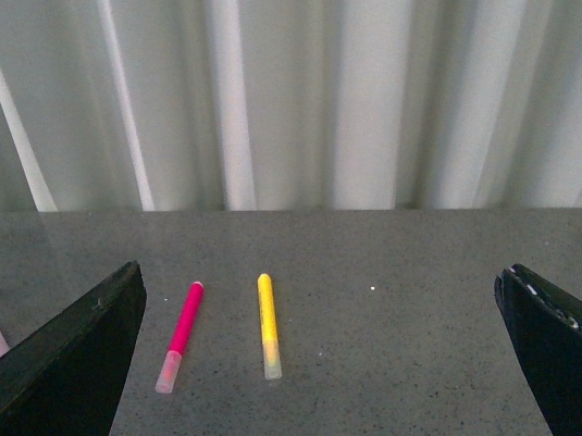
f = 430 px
To aim at the pink pen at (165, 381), where should the TCP go, across and up or down, in cm? Answer in JSON. Count left and up as positive.

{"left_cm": 11.3, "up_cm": -29.0}

What forward advance puts the fingertips level with the yellow marker, in cm? Answer in JSON.

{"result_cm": 24.8}

Checking: how far is the pink pen from my camera right now, in cm? Answer in JSON.

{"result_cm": 39.7}

Give the two-axis move, ignoring depth, that centers the gripper on the yellow marker. Give it in cm. Answer in JSON. Count left and up as positive.

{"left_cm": 2.1, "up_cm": -28.3}

